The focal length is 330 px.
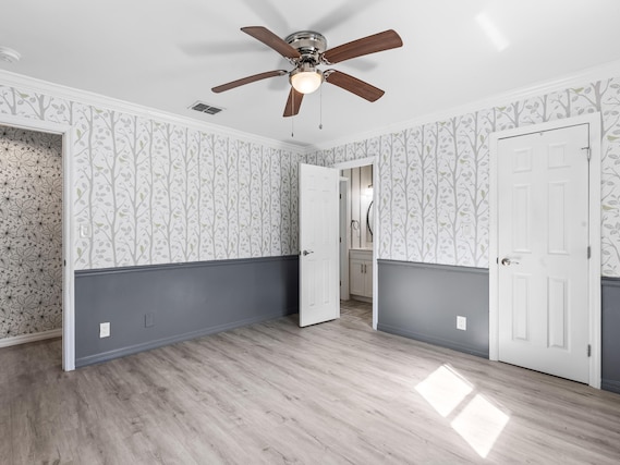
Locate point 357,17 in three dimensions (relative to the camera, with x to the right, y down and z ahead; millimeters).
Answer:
(279, -1261, 1948)

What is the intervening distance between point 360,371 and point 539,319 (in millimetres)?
1651

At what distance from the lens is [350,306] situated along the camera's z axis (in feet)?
17.7

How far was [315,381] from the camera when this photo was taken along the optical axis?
2.75 m

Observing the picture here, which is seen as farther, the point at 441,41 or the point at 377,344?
the point at 377,344

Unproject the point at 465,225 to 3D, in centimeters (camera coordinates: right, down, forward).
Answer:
(159, -7, 344)

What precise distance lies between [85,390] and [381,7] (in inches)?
133

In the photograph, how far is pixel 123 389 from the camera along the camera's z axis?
2550 mm

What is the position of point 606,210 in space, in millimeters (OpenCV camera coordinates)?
(2322, -170, 2686)

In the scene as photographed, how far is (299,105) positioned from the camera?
2.62 meters

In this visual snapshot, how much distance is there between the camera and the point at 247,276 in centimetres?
429

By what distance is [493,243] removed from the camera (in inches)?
128

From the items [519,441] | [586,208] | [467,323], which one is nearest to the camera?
[519,441]

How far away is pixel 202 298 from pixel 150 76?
2.38m

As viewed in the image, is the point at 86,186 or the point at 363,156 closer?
the point at 86,186

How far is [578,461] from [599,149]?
2.24 m

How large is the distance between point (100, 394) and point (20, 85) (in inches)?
102

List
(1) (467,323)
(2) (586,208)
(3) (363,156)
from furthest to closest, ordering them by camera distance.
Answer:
1. (3) (363,156)
2. (1) (467,323)
3. (2) (586,208)

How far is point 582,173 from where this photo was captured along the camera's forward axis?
277 centimetres

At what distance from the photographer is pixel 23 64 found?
2.42 metres

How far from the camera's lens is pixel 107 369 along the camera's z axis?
9.54 feet

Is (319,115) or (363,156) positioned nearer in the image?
(319,115)

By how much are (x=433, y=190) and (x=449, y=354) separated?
173 centimetres
